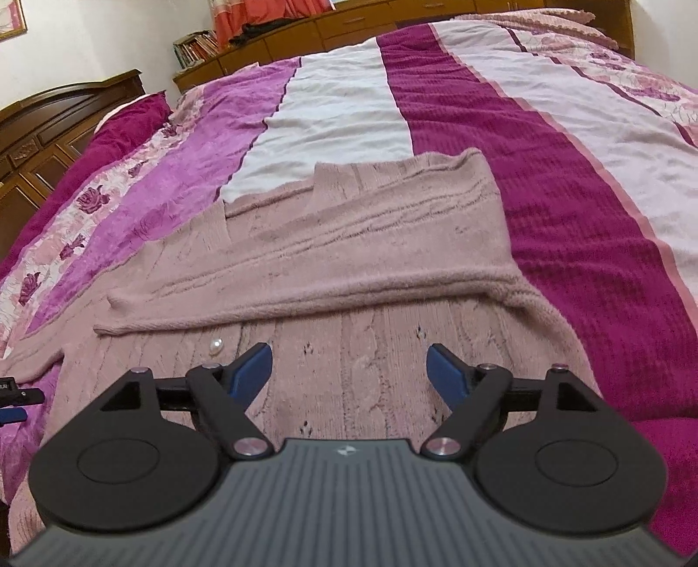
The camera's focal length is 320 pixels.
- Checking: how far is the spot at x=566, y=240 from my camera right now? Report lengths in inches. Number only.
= 8
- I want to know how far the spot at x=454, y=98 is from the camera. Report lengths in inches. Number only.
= 18
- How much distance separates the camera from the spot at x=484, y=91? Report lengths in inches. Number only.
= 18
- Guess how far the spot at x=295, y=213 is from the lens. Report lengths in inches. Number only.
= 13
